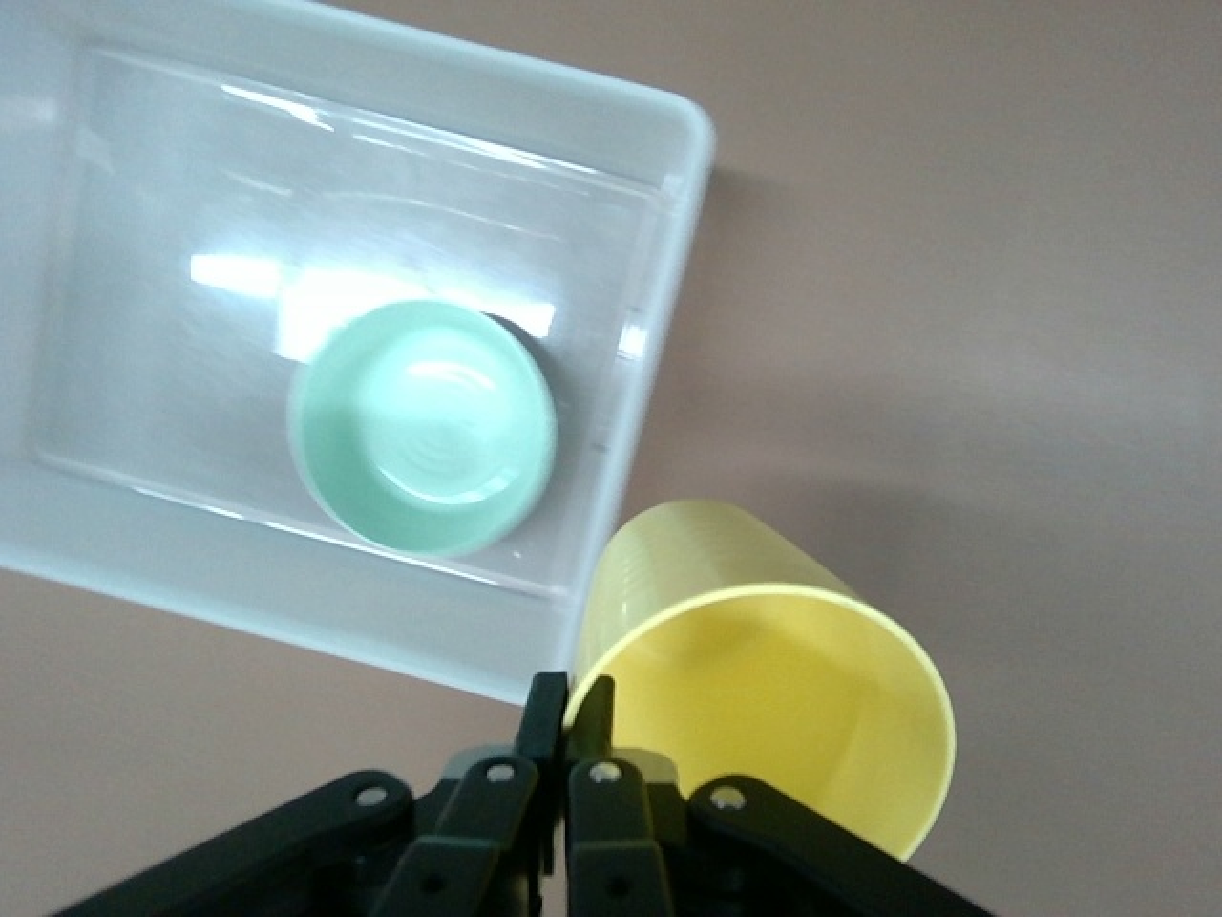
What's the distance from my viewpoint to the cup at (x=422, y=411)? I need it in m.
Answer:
Approximately 0.385 m.
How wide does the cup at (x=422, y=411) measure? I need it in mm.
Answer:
Approximately 135 mm.
